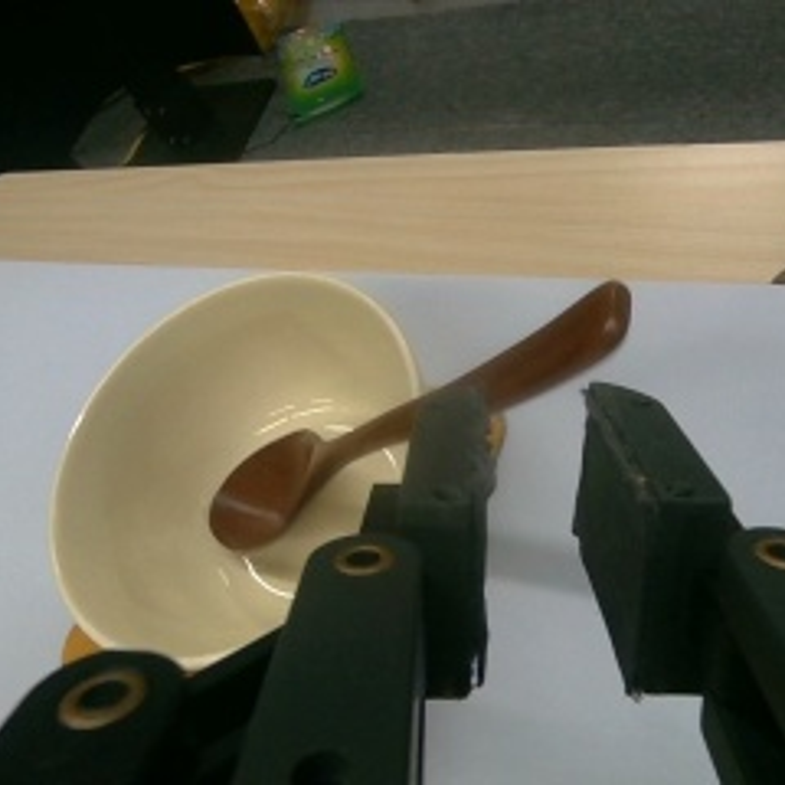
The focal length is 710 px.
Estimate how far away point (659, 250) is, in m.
0.299
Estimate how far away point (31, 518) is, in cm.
30.8
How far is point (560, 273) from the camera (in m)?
0.309
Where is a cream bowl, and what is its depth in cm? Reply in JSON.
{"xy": [279, 354], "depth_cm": 24.7}
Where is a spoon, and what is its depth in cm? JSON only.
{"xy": [289, 466], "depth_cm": 23.5}
